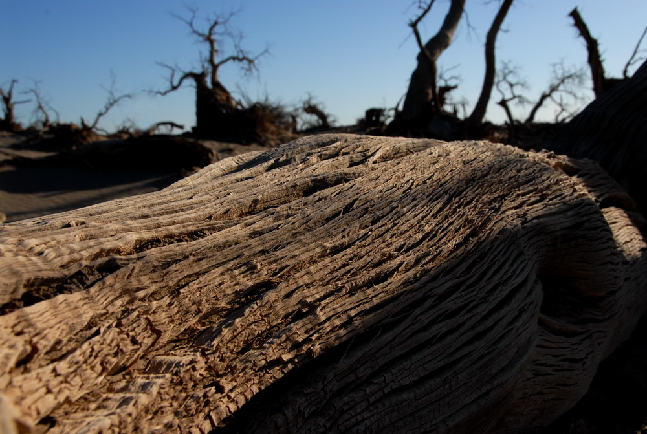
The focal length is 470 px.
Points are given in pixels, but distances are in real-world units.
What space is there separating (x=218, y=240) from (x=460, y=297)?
1.07 m

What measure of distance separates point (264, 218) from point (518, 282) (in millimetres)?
1269

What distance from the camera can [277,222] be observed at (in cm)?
212

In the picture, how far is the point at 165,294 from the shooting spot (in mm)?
1651

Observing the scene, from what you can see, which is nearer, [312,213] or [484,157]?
[312,213]

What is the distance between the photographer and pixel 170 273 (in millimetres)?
1713

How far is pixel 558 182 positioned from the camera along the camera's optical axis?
9.70 feet

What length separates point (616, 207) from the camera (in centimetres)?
354

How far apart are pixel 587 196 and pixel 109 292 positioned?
2768 millimetres

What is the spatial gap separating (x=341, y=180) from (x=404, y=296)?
0.88 metres

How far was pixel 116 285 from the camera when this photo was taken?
159cm

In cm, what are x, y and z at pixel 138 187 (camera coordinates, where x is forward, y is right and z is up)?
(812, -319, 51)

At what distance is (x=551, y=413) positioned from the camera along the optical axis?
260 centimetres

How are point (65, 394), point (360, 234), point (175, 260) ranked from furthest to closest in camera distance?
1. point (360, 234)
2. point (175, 260)
3. point (65, 394)

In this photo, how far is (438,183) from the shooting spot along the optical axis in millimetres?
2598

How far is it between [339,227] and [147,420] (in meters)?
1.13

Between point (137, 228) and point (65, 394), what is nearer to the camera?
point (65, 394)

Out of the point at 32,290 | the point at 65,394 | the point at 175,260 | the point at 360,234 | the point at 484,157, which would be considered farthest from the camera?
the point at 484,157

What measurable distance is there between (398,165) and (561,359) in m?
1.39

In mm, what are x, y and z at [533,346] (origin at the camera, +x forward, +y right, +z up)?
(2240, 999, -616)

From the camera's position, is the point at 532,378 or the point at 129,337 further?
the point at 532,378

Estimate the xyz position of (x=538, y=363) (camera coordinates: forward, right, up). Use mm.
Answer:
(2447, 1118, -763)

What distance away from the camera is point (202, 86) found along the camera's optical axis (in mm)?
13164
